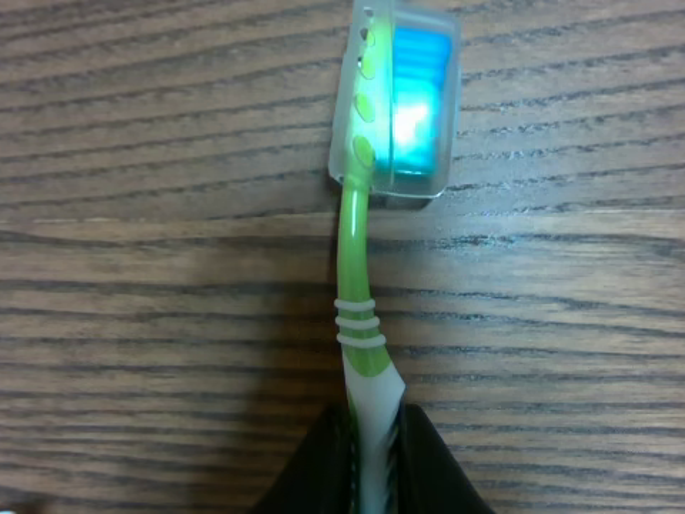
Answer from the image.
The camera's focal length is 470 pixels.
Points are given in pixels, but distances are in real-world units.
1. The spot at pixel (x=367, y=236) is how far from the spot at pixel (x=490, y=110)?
Around 39 mm
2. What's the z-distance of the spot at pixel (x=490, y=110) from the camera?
Around 99 mm
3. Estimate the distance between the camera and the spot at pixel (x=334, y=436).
Around 78 mm
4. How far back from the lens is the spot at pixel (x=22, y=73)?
Around 107 mm
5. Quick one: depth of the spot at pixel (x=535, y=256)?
Around 97 mm
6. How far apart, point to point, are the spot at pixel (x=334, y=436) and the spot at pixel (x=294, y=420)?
Around 24 mm
